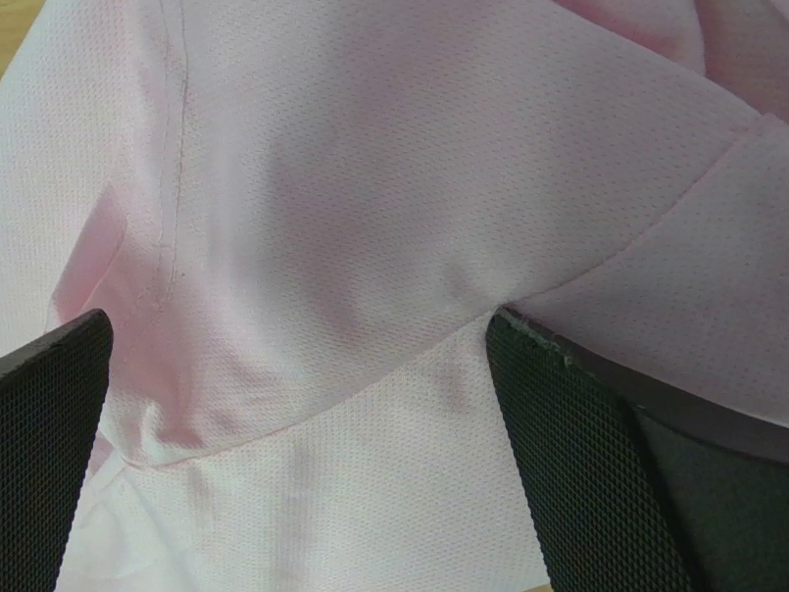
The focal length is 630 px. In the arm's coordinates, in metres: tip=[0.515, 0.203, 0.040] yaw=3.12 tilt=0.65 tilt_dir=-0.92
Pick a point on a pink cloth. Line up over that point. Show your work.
Pink cloth: at (381, 110)
Going straight down, the gripper lands at: (315, 298)
Error right in the picture ≈ 0.014 m
Error up in the picture ≈ 0.045 m
Picture right, in the arm's axes = (cos(yaw), sin(yaw)) = (cos(3.12), sin(3.12)) = (-1.000, 0.022)
Picture up, in the arm's axes = (-sin(yaw), cos(yaw)) = (-0.022, -1.000)
Move = error right · picture right + error up · picture up = 0.014 · (-1.000, 0.022) + 0.045 · (-0.022, -1.000) = (-0.015, -0.045) m
New position = tip + move = (0.515, 0.203) + (-0.015, -0.045) = (0.500, 0.158) m
Distance to move = √((-0.015)² + (-0.045)²) = 0.047 m
Lined up before the move (within 0.02 m)? 0.047 ≥ 0.02, so no
